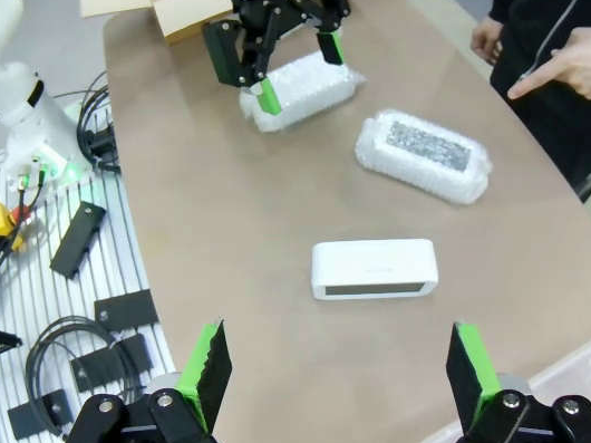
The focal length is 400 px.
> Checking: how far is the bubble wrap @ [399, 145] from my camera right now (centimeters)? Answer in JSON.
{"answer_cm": 50.3}
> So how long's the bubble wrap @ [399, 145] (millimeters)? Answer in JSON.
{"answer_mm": 176}
